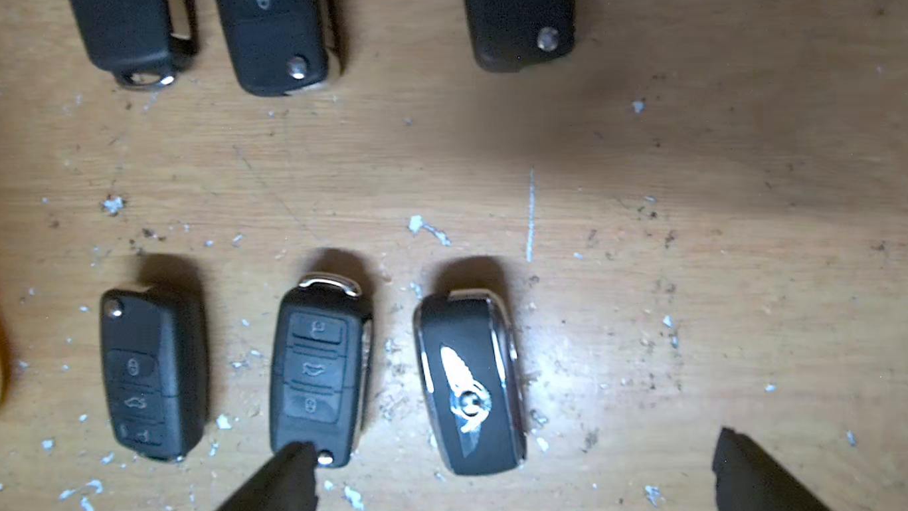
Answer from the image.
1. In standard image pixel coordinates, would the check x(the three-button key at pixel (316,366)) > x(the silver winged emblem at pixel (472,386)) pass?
no
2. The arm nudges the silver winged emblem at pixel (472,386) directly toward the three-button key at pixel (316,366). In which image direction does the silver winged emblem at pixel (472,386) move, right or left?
left
